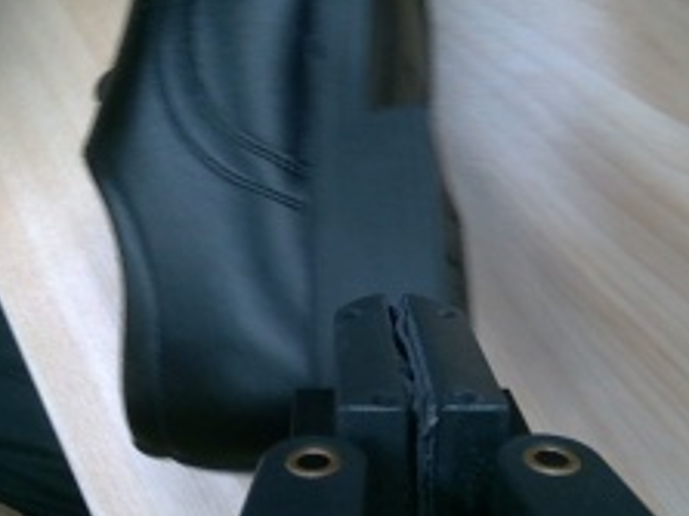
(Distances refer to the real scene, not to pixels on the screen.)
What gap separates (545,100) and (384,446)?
0.665ft

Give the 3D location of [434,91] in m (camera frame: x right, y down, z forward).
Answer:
(0.034, -0.063, 0.262)

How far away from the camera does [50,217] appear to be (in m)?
0.28

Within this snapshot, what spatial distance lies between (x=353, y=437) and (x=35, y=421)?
30.9 centimetres

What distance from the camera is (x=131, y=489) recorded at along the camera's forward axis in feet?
0.75

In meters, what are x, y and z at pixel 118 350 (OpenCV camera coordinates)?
(-0.085, 0.035, 0.250)

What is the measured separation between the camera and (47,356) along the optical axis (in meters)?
0.26

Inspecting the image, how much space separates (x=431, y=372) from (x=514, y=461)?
17 millimetres

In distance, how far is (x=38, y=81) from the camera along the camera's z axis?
12.22 inches

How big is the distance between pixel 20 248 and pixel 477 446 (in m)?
0.25

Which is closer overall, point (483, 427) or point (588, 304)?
point (483, 427)

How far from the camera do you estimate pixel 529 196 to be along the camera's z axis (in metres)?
0.24

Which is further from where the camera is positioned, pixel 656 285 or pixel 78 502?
pixel 78 502

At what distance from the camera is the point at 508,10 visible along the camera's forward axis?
0.881ft

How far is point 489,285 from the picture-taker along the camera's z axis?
23.0 cm

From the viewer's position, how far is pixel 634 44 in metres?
0.25

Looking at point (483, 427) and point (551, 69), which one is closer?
point (483, 427)
